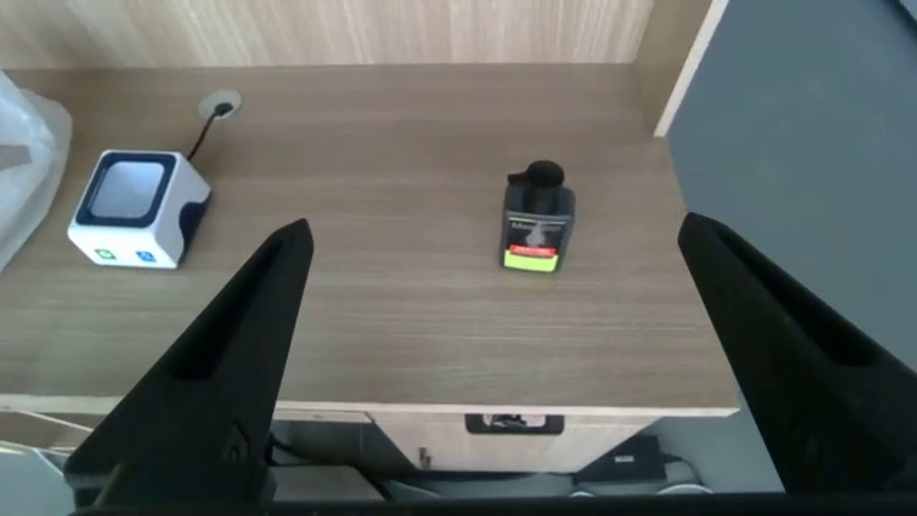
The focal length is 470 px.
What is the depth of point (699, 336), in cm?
44.2
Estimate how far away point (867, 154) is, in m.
1.490
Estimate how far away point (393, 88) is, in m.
0.640
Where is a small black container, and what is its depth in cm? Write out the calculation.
Pixel: (538, 221)
Opposite edges: (504, 213), (574, 219)
Size in the image = √((574 - 504)² + (219 - 213)²) = 70 px
True size ≈ 5.9 cm
Depth = focal length · true size / size in the image = 470 · 5.9 / 70 = 39.6 cm
